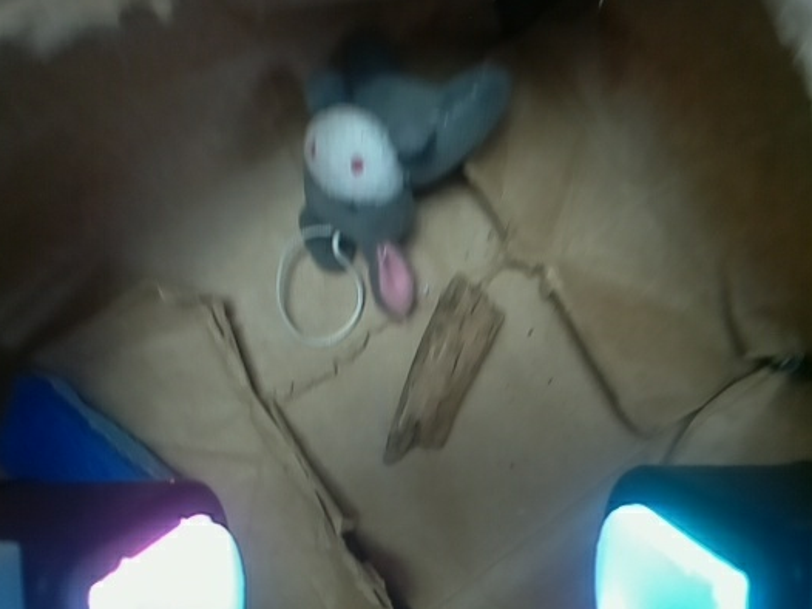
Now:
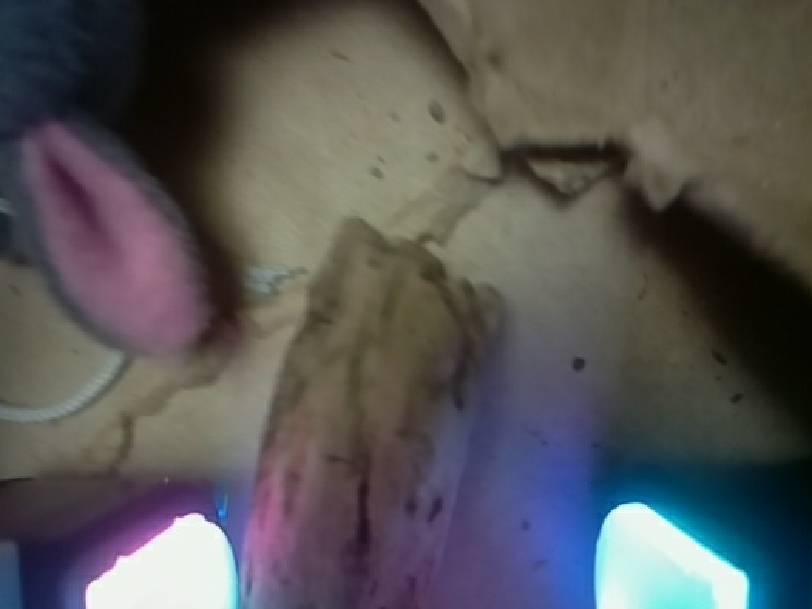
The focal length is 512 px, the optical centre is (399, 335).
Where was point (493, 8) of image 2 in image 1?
[514, 205]
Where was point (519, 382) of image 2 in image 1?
[506, 336]
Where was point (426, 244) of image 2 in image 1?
[481, 286]
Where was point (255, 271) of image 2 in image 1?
[420, 286]
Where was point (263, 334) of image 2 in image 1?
[421, 308]
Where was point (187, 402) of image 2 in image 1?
[391, 329]
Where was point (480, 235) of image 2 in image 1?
[499, 284]
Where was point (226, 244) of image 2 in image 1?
[410, 276]
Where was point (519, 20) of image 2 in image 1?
[523, 210]
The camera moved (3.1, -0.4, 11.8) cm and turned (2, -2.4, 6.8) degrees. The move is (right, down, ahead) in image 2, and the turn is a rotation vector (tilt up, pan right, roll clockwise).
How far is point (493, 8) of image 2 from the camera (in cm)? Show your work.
In image 1: (514, 205)
Lens distortion: too large to triangulate
Depth by eye ≈ 6.1 cm
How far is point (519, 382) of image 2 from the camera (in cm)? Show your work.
In image 1: (506, 336)
Lens distortion: small
With the camera's turn undone = (506, 336) rotated by (-2, 2.4, -6.8) degrees = (529, 340)
Shift in y = 340 - 382 = -42 px
Pixels from centre = 340 - 335 = 5 px
Depth = (focal length * move down - pixels from centre * move ahead) / shift = (512 * (-0.4) - 5 * 11.8) / (-42) = (-204.8 - 59) / (-42) = -263.8 / (-42) = 6.3 cm
